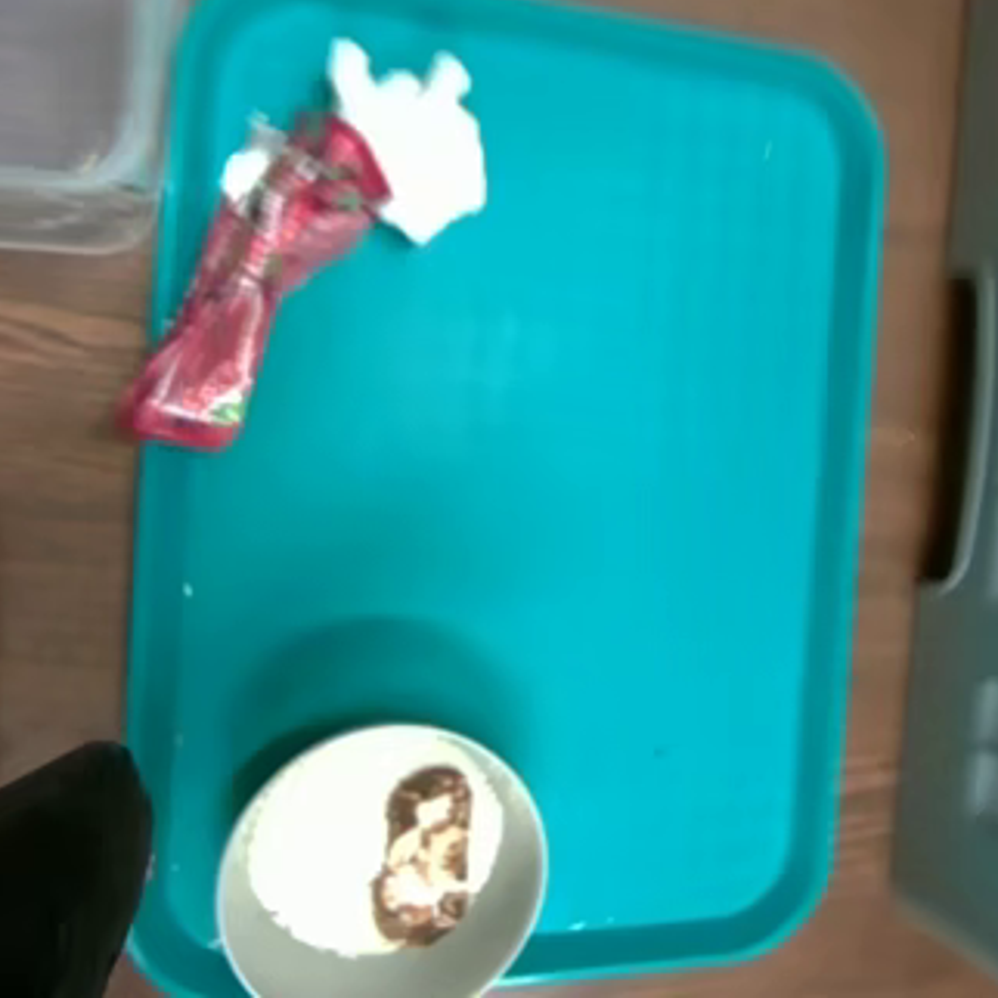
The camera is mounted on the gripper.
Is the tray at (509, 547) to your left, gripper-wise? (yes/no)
yes
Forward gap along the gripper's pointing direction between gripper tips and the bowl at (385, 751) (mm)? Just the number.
236
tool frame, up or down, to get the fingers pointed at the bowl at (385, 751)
down
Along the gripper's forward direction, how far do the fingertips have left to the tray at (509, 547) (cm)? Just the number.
29.9
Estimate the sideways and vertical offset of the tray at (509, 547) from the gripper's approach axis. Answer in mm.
left 52, then down 158
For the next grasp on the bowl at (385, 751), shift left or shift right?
left
